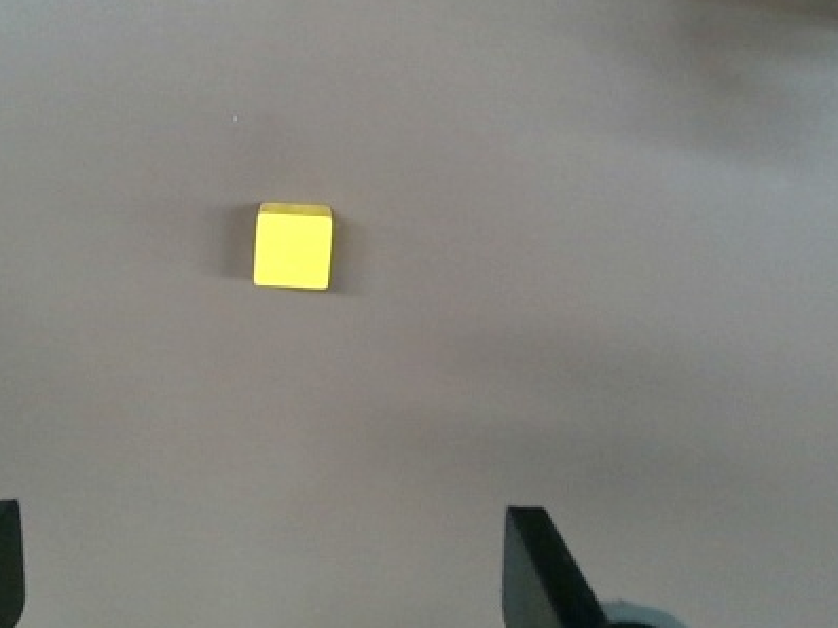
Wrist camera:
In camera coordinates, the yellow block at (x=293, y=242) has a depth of 53.7 cm.
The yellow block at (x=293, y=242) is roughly 4.8 cm across.
